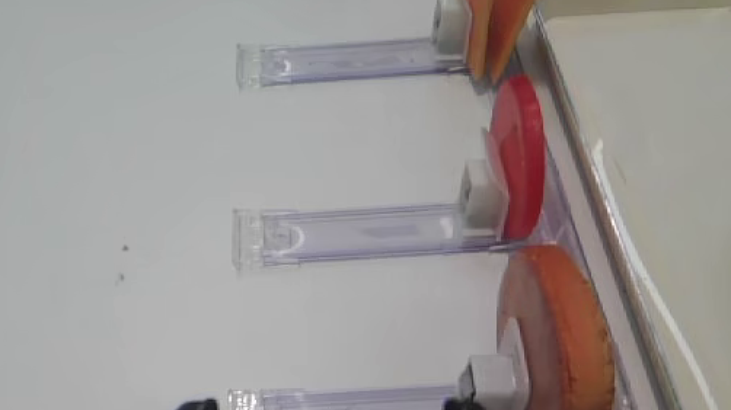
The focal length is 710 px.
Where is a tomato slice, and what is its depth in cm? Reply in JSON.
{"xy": [519, 138], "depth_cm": 34.1}
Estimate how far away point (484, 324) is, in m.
0.363
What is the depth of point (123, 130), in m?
0.457
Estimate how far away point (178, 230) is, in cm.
40.6
